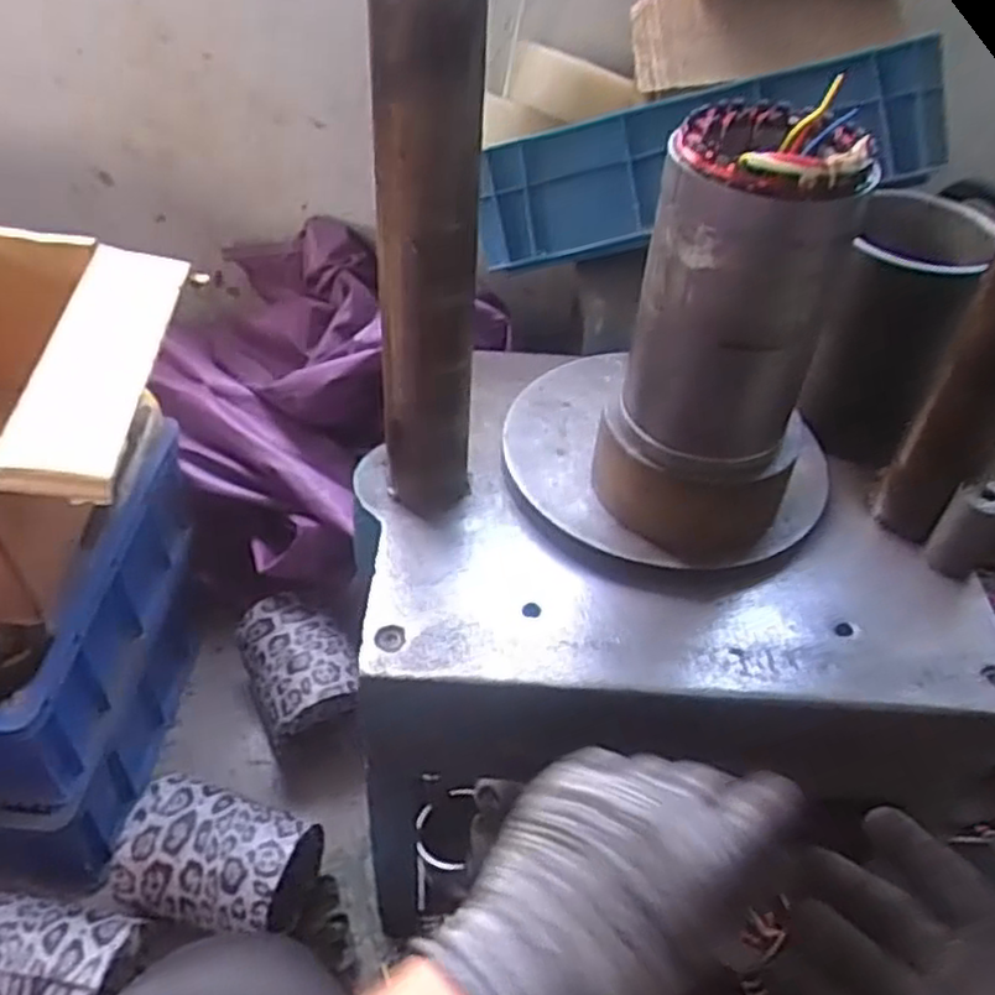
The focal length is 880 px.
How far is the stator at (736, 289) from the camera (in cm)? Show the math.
Edge pixels: (837, 77), (693, 561)
Physical span ≈ 34.9 cm
Span in the image = √((837 - 693)² + (561 - 77)²) = 505 px
Distance = focal length · physical span / span in the image = 880 · 34.9 / 505 = 60.8 cm
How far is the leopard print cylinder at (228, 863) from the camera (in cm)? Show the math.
Edge pixels: (118, 836), (309, 903)
Physical span ≈ 19.8 cm
Span in the image = √((309 - 118)² + (903 - 836)²) = 202 px
Distance = focal length · physical span / span in the image = 880 · 19.8 / 202 = 86.3 cm
